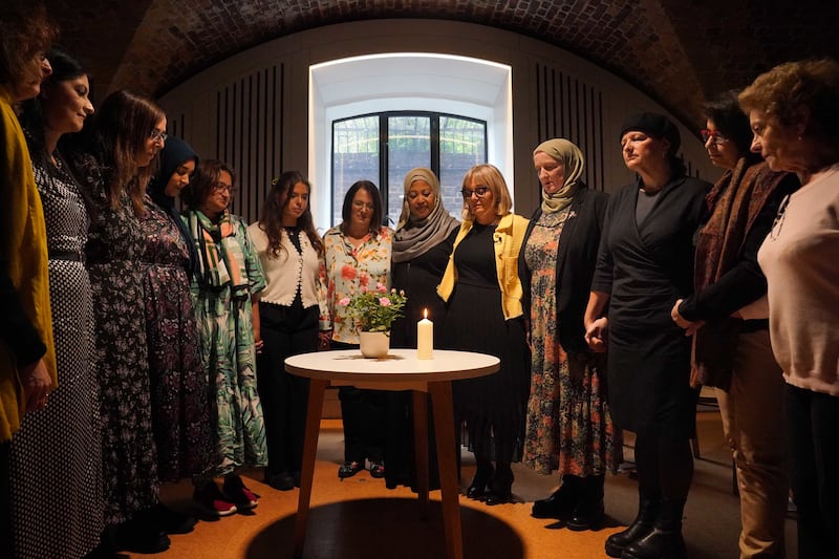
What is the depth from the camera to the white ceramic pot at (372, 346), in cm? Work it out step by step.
Edge pixels: (359, 345), (389, 345)
Actual span across the view ≈ 11.4 cm
Apparent span = 389 - 359 = 30 px
Focal length ≈ 580 px
Depth = focal length × actual span / apparent span = 580 × 11.4 / 30 = 220.4 cm
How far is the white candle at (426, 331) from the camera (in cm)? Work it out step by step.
Edge pixels: (425, 308), (425, 359)
Actual span across the view ≈ 18.6 cm
Apparent span = 359 - 308 = 51 px
Depth = focal length × actual span / apparent span = 580 × 18.6 / 51 = 211.5 cm
